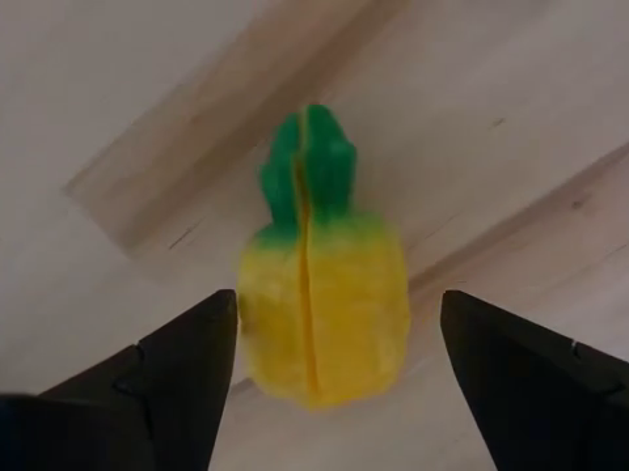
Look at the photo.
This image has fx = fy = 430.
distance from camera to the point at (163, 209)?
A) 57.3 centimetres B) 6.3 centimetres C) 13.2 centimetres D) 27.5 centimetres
C
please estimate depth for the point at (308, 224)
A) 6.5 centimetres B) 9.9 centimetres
B
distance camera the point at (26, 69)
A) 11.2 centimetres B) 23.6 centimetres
A
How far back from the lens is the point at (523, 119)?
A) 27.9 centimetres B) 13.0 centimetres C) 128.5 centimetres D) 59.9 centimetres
B
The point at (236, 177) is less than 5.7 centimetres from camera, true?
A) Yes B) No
B
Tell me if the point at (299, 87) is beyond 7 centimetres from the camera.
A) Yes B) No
A
